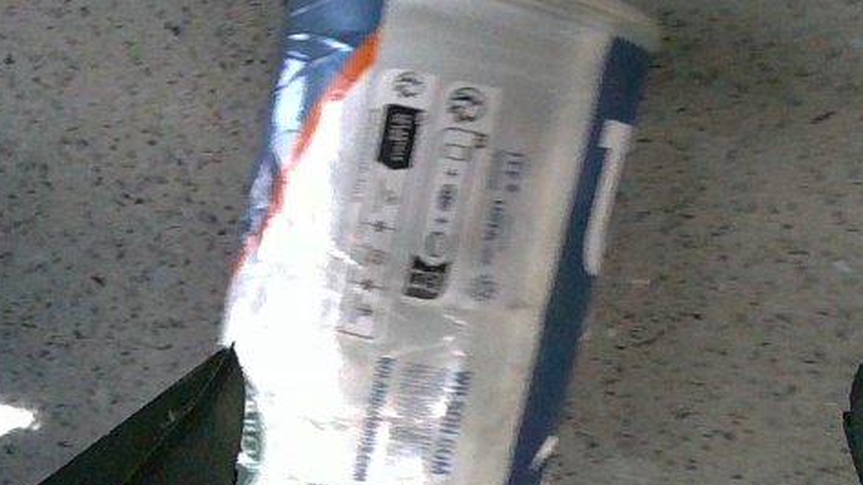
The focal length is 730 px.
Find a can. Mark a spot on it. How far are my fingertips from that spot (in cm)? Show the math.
Where the fingertips would meet: pixel (530, 376), depth ≈ 10.0 cm
Can: pixel (449, 123), depth ≈ 11.9 cm
Forward = object depth − fingertip depth = 11.9 − 10.0 = 1.9 cm
Right of the fingertips ≈ -1.2 cm
Down from the fingertips ≈ -3.7 cm
Total distance = √(forward² + right² + down²) = √(1.9² + (-1.2)² + (-3.7)²) = 4.3 cm
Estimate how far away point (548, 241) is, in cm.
12.7
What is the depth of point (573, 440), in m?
0.19
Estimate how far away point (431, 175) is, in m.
0.12
